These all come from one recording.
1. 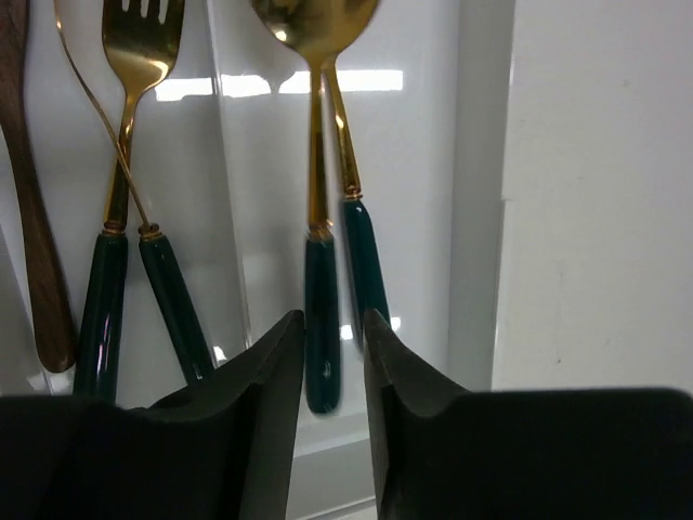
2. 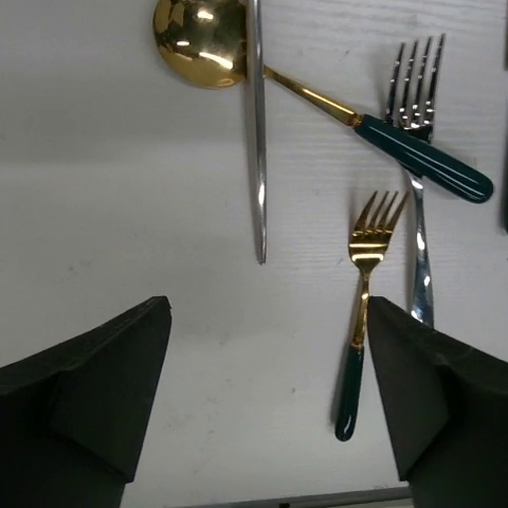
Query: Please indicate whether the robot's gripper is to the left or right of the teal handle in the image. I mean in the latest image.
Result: Left.
